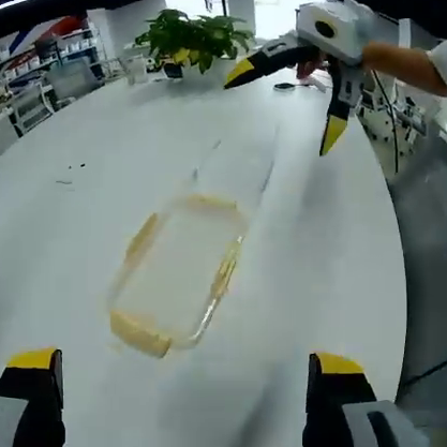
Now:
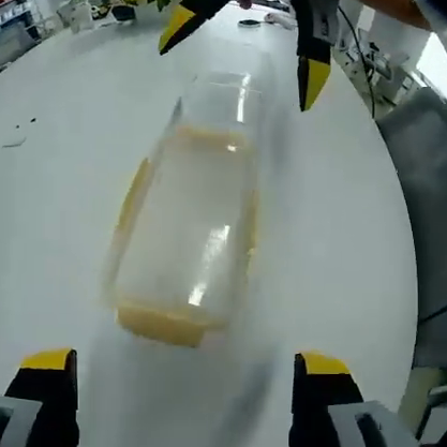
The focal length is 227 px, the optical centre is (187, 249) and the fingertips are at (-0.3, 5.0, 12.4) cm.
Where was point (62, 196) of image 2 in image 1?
[93, 232]
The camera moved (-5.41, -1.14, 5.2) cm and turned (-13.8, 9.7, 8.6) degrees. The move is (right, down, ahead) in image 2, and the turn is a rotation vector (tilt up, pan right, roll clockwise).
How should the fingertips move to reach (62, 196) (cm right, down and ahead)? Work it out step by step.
Same point in image 1: (93, 232)
Lens distortion: too large to triangulate
Estimated depth ≈ 20.4 cm
Right of the camera ≈ -12.9 cm
Down from the camera ≈ -5.4 cm
From the fingertips = (right, down, depth) − fingertips = (-12.9, -5.4, 20.4) − (-0.3, 5.0, 12.4) = (-12.6, -10.4, 8.0) cm
Between the fingers? no
